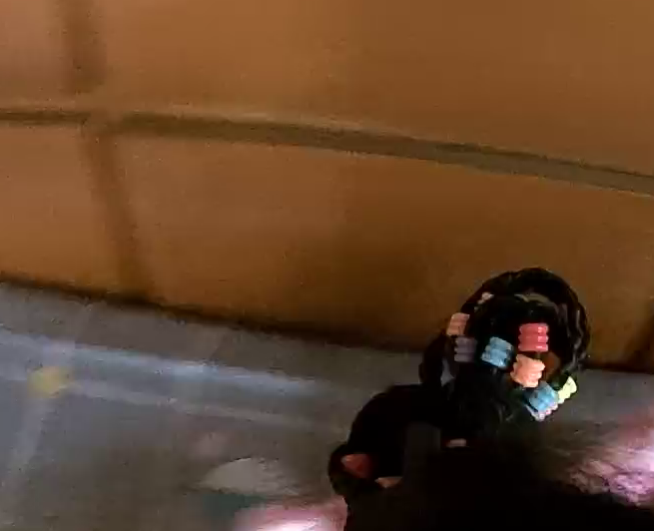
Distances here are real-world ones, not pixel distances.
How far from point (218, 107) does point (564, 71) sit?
0.17 metres

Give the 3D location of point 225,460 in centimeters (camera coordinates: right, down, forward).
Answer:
(-6.4, 11.5, 35.2)

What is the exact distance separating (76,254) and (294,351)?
0.17 m

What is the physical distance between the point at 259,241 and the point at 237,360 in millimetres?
84

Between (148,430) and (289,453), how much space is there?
0.09 m

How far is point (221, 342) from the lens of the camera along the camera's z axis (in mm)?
416

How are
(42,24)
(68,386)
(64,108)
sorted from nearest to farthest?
(42,24)
(64,108)
(68,386)

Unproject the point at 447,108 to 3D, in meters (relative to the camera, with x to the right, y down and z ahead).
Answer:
(0.057, -0.077, 0.289)

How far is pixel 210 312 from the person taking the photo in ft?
1.42

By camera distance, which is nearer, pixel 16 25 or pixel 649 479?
pixel 649 479

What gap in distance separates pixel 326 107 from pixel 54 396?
0.864 ft

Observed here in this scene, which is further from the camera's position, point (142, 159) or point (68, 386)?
point (68, 386)

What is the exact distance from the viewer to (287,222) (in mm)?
361

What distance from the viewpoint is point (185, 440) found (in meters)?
0.36

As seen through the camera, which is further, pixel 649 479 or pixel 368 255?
pixel 368 255

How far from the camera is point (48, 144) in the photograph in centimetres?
35.1

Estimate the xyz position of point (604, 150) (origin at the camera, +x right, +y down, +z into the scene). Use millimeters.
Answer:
(140, -60, 287)

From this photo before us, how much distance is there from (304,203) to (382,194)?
4.6cm

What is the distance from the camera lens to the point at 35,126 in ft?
1.12

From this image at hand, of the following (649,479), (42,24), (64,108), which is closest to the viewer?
(649,479)

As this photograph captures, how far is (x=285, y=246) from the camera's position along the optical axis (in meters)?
0.38

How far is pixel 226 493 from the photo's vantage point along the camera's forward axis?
338 mm

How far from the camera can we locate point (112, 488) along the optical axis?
1.116ft
